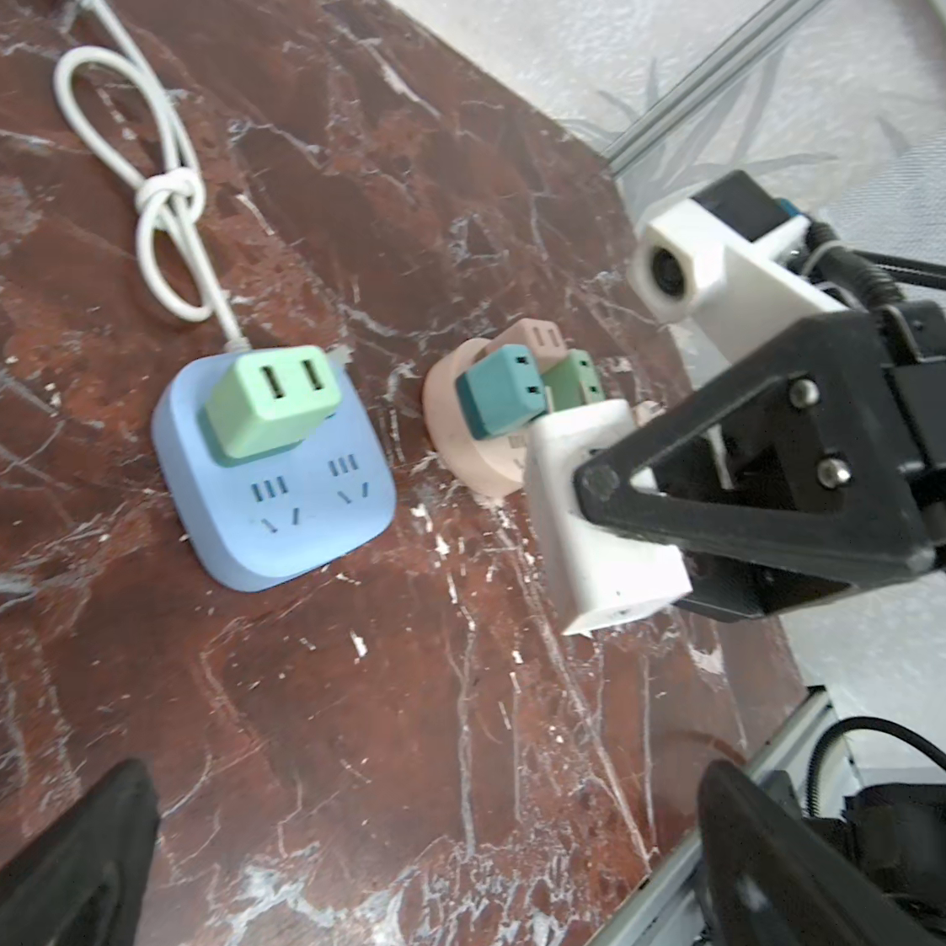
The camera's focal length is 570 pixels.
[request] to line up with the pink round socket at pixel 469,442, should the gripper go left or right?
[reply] right
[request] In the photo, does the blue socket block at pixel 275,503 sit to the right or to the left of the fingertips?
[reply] left
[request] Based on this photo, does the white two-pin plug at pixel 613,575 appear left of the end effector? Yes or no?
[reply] no
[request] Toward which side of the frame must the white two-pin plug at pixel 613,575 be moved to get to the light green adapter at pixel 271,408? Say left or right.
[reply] left
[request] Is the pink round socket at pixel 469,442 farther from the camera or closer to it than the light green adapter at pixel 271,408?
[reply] farther
